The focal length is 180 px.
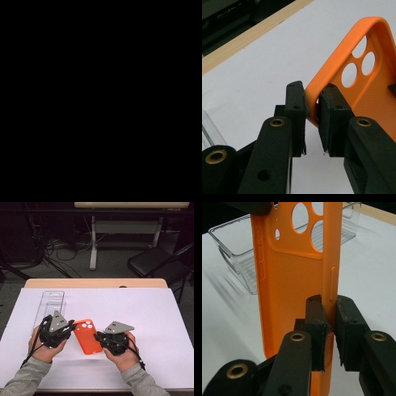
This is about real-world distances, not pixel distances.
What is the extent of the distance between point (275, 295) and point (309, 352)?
0.093 m

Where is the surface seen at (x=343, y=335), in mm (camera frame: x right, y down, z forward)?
(20, 16, 77)

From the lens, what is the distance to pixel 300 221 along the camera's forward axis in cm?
42.3

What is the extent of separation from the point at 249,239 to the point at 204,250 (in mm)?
92

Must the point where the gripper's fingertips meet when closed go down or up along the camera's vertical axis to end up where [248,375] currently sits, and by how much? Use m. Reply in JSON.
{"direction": "down", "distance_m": 0.017}

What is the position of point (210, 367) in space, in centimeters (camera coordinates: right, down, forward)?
(-10.0, 7.8, 20.7)

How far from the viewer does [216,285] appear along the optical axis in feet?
0.980

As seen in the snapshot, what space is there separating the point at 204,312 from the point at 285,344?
23.4cm

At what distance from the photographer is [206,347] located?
0.735 feet

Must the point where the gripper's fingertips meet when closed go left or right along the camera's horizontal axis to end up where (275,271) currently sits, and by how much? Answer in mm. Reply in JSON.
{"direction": "left", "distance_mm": 36}

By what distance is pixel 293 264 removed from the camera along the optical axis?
113mm

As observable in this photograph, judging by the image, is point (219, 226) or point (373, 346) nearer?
point (373, 346)

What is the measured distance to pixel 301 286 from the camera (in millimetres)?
116

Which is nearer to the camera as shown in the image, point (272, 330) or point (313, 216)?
point (313, 216)

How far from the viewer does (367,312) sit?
234 millimetres

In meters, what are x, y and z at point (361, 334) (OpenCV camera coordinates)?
(0.027, 0.016, 0.074)

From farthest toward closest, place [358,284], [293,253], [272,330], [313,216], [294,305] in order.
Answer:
[358,284], [272,330], [294,305], [293,253], [313,216]

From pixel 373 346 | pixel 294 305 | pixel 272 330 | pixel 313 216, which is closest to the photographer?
pixel 373 346

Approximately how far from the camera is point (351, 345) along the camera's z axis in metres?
0.076

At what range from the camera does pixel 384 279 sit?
0.894 feet

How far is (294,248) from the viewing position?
4.20 inches

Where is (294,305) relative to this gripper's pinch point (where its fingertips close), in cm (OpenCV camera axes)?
(-2.1, -0.3, 2.1)

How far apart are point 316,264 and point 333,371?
13.7 centimetres

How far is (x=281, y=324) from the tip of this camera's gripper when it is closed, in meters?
0.061

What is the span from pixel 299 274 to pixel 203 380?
171 mm

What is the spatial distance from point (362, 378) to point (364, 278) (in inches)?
8.98

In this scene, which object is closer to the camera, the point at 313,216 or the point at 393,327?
the point at 313,216
